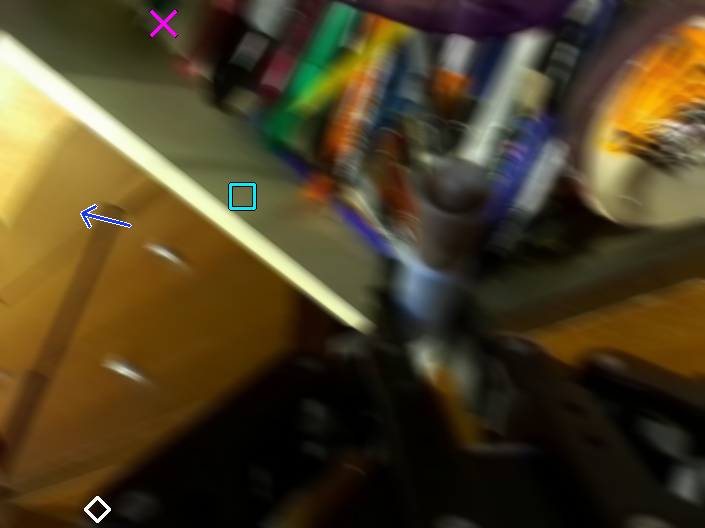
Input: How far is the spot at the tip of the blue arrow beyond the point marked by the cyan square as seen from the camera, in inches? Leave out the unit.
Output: 21.5
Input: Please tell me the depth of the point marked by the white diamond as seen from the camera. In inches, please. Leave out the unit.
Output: 3.1
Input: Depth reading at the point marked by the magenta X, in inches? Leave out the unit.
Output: 10.3
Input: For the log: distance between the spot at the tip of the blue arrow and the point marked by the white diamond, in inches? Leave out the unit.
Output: 32.8
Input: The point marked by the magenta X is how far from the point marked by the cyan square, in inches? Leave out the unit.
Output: 3.6
